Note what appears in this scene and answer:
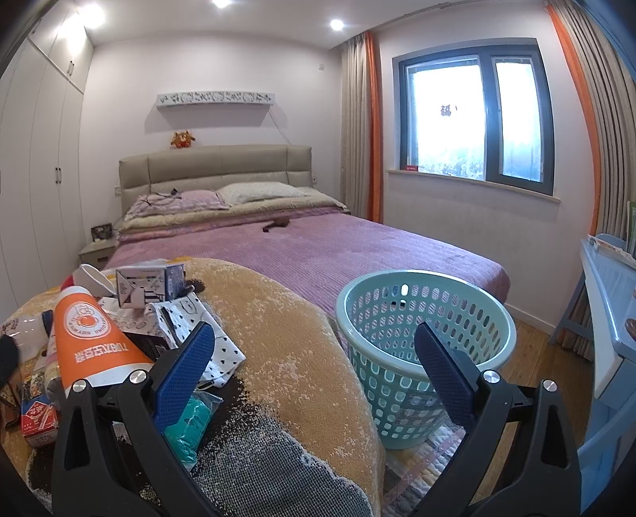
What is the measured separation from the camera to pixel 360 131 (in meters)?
2.30

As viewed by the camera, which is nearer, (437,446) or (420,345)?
(420,345)

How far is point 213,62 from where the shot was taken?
1659 mm

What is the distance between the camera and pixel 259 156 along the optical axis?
6.995ft

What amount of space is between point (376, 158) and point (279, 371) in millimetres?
2429

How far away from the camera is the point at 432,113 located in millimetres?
1791

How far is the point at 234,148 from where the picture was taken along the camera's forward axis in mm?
2003

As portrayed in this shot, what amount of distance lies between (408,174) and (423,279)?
196.6cm

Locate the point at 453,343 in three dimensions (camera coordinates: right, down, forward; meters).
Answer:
(0.241, 0.150, 0.370)

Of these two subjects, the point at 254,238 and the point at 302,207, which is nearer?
the point at 254,238

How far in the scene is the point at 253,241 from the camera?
3.955ft

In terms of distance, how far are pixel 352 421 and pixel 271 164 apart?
92.66 inches

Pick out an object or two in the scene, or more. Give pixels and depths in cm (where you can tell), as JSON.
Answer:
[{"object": "blue desk", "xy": [608, 302]}, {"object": "mint green basket", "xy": [404, 370]}, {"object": "dotted paper bag", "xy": [222, 352], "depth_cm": 19.2}, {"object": "teal wrapper", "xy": [191, 422], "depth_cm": 11.2}, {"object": "orange bottle", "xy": [92, 342]}]

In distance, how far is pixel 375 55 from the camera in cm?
188.3

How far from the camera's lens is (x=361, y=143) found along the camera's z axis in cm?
232.9

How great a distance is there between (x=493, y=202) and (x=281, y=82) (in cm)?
233.1

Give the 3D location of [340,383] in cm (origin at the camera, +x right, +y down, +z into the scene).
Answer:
(1.8, 10.1, 18.1)
